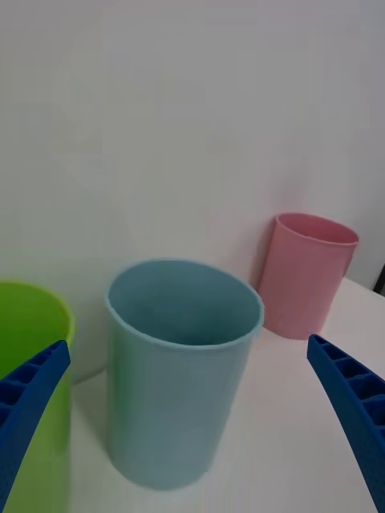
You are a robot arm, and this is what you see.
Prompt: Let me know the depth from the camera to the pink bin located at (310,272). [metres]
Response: 0.584

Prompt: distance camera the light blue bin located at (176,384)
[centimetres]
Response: 28.0

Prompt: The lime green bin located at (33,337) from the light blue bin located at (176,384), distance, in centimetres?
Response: 16.1

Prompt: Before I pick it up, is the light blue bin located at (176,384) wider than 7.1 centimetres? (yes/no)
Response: yes

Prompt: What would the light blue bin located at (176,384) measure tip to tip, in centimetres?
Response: 26.8

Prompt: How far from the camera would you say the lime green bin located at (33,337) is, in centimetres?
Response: 32.6

